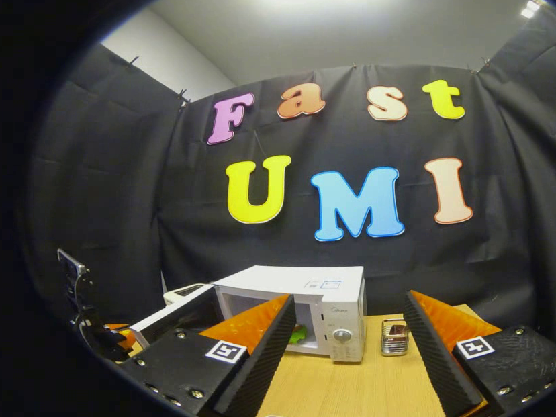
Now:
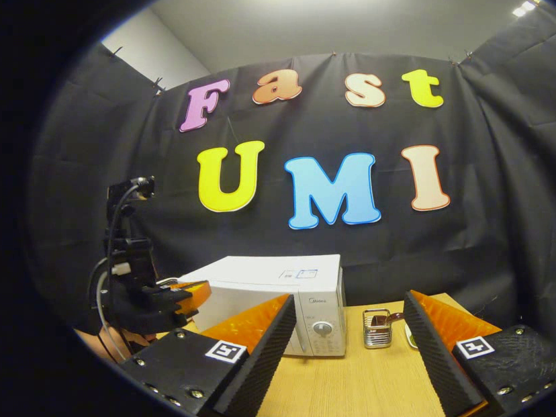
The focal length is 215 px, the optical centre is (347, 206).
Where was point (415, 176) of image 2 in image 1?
[438, 189]
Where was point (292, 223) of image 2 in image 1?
[318, 236]
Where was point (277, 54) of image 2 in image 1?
[298, 67]
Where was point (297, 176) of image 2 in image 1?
[323, 190]
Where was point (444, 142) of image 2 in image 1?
[466, 154]
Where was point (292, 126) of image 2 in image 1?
[317, 141]
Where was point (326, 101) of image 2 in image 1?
[349, 115]
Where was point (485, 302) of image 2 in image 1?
[504, 314]
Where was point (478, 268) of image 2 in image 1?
[499, 280]
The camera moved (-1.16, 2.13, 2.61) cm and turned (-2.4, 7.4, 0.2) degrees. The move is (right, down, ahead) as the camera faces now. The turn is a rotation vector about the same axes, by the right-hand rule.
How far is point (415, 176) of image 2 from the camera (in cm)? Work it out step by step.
Match in image 1: (438, 189)
Lens distortion: too large to triangulate
Depth ≈ 79.7 cm
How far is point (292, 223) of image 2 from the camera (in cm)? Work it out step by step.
Match in image 1: (318, 236)
Lens distortion: small
With the camera's turn undone = (318, 236) rotated by (2.4, -7.4, -0.2) degrees = (289, 228)
Shift in y = 228 − 223 = 5 px, too small to triangulate
Depth ≈ 76.1 cm
